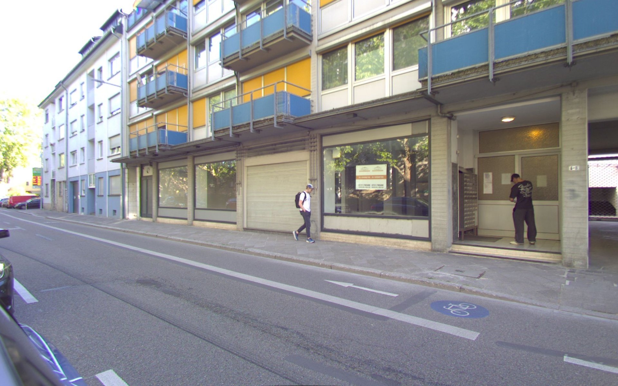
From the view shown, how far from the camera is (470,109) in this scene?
7.69 metres

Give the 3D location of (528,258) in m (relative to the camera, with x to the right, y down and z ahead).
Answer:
(4.81, 1.39, 6.89)

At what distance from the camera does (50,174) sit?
3660 centimetres

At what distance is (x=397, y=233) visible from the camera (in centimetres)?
874

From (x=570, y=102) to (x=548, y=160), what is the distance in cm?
270

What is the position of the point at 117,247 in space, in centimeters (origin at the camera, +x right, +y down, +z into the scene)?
(-606, 174, 1042)

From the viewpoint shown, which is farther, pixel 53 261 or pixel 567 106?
pixel 53 261

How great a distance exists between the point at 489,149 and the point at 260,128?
22.7 ft

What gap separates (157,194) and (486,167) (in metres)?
16.4

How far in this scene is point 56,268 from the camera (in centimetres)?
713

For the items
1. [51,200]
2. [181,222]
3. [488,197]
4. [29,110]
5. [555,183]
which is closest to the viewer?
[555,183]

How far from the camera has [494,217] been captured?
9.28 metres

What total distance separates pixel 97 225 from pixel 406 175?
730 inches

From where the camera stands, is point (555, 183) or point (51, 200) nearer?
point (555, 183)

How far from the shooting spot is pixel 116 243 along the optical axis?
11283 millimetres

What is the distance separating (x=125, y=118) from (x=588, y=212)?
2363 centimetres

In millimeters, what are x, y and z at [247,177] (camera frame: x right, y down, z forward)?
(-2291, -553, 12996)

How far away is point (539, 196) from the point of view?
8557mm

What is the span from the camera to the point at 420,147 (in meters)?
10.2

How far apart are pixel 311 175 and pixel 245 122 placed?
2775 mm

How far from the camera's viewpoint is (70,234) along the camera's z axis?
1436 centimetres

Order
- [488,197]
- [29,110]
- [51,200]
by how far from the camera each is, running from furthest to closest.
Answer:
1. [29,110]
2. [51,200]
3. [488,197]

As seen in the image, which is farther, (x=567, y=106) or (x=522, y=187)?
(x=522, y=187)
